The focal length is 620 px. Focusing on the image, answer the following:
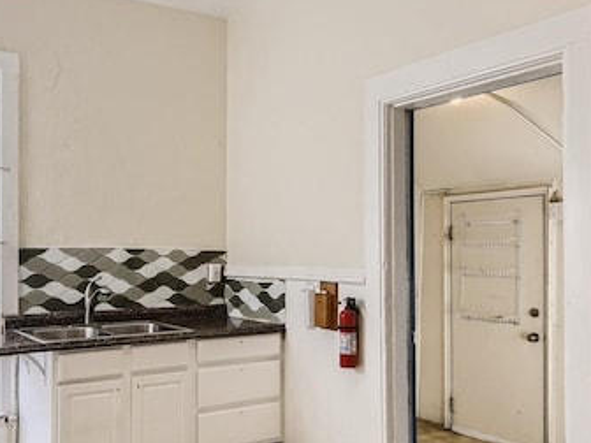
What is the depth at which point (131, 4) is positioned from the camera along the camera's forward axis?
363 cm

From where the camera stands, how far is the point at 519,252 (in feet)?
14.1

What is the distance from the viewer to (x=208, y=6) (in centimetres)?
383

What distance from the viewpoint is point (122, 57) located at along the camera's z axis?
359 cm

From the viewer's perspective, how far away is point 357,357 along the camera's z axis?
305 centimetres

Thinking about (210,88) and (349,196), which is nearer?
(349,196)

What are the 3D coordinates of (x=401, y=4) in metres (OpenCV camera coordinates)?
(0.46, -0.97, 2.94)

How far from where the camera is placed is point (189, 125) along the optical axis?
3854 millimetres

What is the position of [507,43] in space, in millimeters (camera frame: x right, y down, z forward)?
(775, -665, 2504)

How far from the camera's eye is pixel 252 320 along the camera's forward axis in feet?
12.1

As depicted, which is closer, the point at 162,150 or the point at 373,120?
the point at 373,120

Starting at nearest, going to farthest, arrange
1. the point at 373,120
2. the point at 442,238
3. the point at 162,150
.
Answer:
the point at 373,120 → the point at 162,150 → the point at 442,238

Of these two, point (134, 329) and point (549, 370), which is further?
point (549, 370)

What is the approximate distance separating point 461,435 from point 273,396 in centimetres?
172

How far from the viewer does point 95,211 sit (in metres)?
3.43

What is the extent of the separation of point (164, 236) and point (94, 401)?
1.23 meters

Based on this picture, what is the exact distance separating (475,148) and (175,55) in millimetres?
2054

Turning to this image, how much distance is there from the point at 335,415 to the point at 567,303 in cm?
135

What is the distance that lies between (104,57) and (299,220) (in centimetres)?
148

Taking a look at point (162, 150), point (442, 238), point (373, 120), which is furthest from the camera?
point (442, 238)

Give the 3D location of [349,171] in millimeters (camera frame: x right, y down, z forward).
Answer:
(252, -246, 3169)

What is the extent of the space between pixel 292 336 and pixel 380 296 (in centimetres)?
72

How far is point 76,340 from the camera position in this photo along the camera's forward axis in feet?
9.02
